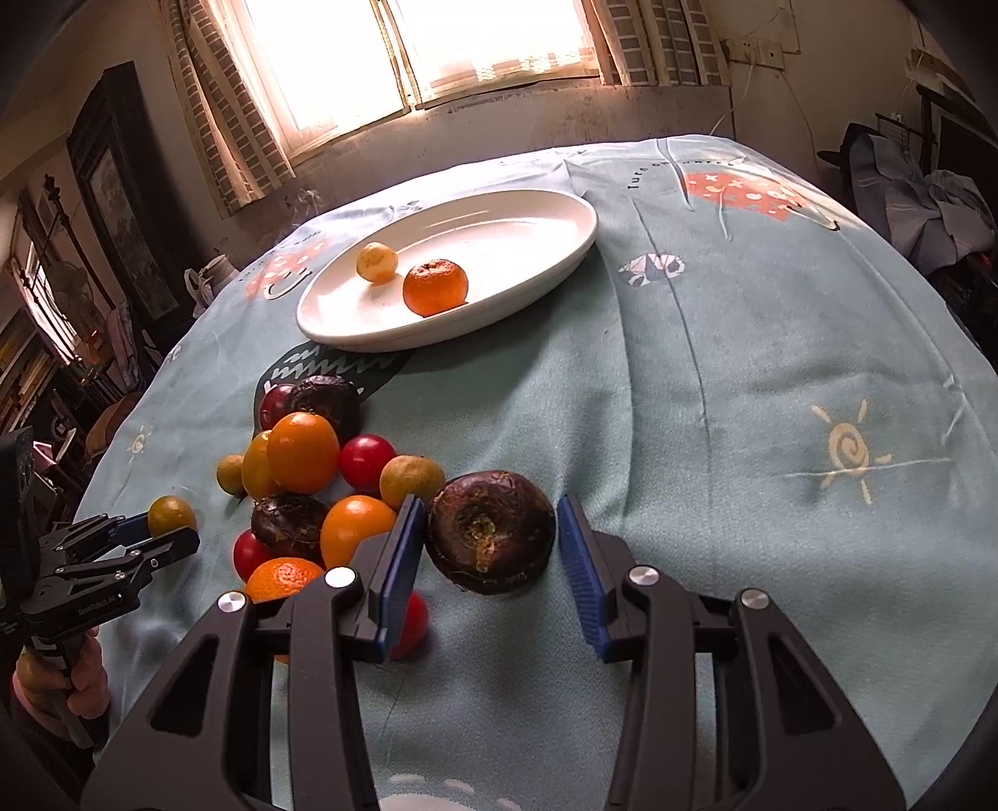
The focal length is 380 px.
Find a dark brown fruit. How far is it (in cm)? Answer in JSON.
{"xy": [490, 536], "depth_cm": 10.4}
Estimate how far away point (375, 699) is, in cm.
10.6
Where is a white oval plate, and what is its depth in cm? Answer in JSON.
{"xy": [518, 243], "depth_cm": 30.2}
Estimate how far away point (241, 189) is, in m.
0.837
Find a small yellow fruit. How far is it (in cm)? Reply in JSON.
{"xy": [421, 477], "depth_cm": 15.6}
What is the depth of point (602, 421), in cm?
15.4
